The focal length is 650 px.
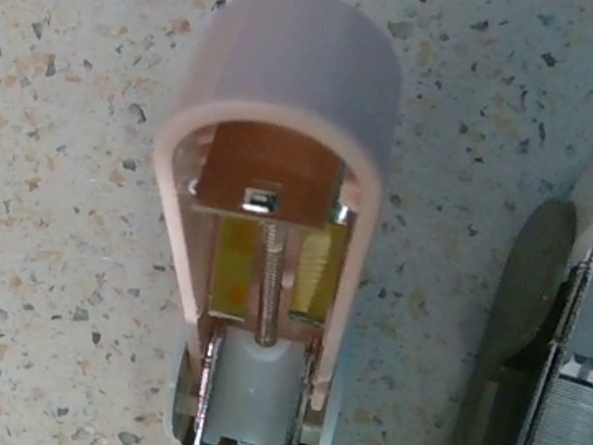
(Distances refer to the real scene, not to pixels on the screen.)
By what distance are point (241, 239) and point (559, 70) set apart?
0.259 ft

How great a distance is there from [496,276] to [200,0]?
0.258ft

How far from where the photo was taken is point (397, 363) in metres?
0.121

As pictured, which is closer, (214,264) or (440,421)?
(214,264)

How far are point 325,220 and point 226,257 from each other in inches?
0.84

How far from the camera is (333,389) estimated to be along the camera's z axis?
0.103 m

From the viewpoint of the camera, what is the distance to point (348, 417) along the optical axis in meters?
0.120

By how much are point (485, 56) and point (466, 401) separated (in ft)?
0.209

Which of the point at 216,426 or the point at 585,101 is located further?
the point at 585,101

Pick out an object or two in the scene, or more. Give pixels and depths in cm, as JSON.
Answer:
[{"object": "pale pink stapler", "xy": [277, 185], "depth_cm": 6.3}]

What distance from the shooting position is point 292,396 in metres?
0.097

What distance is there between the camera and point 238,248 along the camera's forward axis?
0.080 meters

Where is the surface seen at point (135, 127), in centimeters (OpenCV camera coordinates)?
(-3.3, -1.9, 13.0)

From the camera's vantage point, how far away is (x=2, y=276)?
0.126 metres

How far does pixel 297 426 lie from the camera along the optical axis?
0.099 metres

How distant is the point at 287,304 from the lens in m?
0.085

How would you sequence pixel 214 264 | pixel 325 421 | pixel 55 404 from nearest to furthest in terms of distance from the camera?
1. pixel 214 264
2. pixel 325 421
3. pixel 55 404

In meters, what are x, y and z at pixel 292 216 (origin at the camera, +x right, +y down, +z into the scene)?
(-0.001, 0.000, 0.063)
